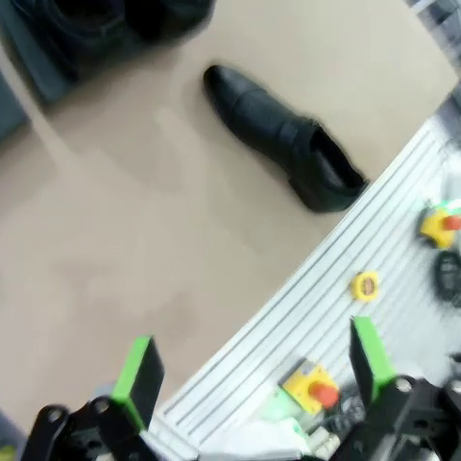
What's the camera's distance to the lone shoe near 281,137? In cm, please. Somewhere near 42.6 cm.
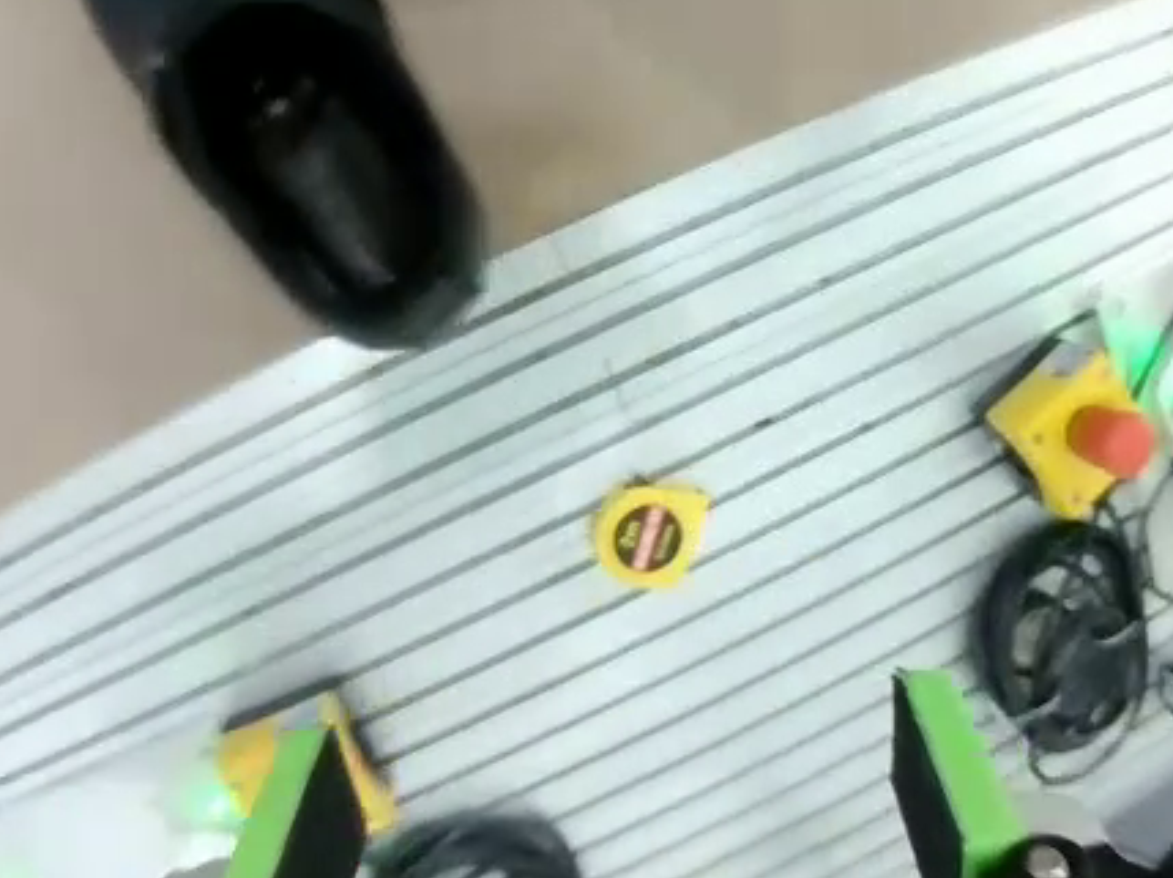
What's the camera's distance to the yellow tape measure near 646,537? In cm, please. Somewhere near 54.0 cm.
